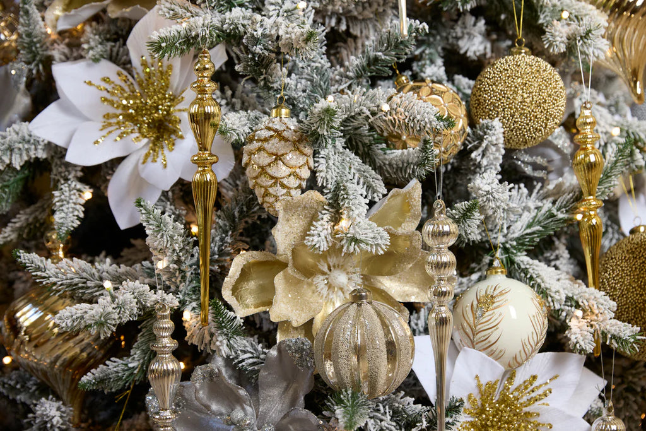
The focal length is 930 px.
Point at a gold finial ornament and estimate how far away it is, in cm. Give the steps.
Position in the image: (204, 161)
Edges: (204, 49), (204, 324)
Span in the image = 324 - 49 = 275 px
True span ≈ 23.2 cm
Distance from the camera = focal length * true span / span in the image = 930 * 23.2 / 275 = 78.5 cm
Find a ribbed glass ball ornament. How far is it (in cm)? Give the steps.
Position in the image: (364, 346)
Edges: (341, 305), (390, 392)
Span in the image = sqrt((390 - 341)^2 + (392 - 305)^2) = 100 px
True span ≈ 7.9 cm
Distance from the camera = focal length * true span / span in the image = 930 * 7.9 / 100 = 73.5 cm
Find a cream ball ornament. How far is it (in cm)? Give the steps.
Position in the image: (501, 319)
Edges: (463, 293), (539, 346)
Span in the image = sqrt((539 - 463)^2 + (346 - 293)^2) = 93 px
True span ≈ 8.0 cm
Distance from the camera = focal length * true span / span in the image = 930 * 8.0 / 93 = 80.0 cm
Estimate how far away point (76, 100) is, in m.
0.873
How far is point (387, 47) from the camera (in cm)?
82.7
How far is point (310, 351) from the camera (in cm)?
77.4
